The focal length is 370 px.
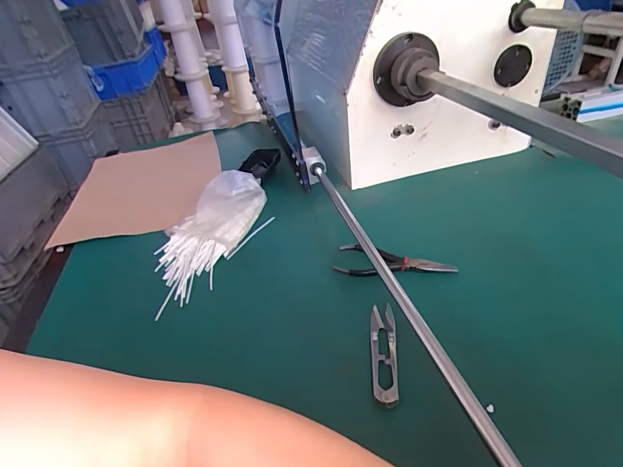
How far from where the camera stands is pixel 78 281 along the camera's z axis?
51.7 centimetres

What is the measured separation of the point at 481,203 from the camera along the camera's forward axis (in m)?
0.523

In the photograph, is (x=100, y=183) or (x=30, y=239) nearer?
(x=100, y=183)

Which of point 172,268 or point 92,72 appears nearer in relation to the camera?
point 172,268

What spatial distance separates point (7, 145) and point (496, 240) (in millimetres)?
1704

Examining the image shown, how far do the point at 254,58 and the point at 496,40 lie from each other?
6.735 feet

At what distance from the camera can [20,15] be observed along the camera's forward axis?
4.321 feet

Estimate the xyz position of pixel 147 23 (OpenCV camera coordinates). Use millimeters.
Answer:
(-1052, -1352, 2359)

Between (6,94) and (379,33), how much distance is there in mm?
1641

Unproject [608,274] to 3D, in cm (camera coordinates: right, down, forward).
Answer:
(32.6, 4.5, 40.2)

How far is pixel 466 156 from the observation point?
57.8 centimetres

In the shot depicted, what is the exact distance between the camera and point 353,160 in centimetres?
54.9

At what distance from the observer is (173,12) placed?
218.0 cm

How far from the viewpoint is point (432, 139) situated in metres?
0.552

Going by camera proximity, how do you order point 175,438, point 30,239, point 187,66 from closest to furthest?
point 175,438, point 30,239, point 187,66

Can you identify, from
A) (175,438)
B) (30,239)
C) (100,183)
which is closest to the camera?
(175,438)

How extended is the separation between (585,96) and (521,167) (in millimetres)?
237

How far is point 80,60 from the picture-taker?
173.5cm

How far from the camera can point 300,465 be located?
0.175 meters

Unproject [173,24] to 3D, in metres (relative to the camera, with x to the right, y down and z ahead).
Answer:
(-0.796, -1.206, 2.116)

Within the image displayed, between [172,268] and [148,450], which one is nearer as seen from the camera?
[148,450]

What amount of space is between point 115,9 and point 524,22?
73.41 inches

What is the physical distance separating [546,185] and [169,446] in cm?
55.7
